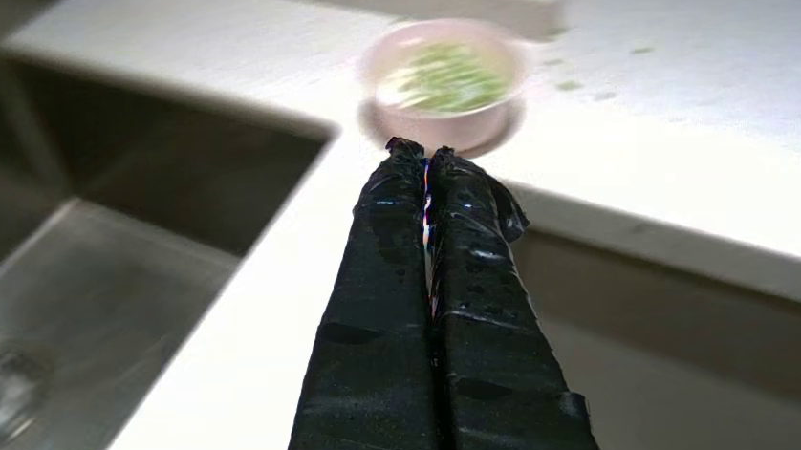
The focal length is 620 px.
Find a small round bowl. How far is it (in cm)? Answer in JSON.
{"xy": [463, 131], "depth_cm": 42.8}
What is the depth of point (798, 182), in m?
0.410
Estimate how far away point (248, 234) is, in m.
0.622
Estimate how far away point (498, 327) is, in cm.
9.0
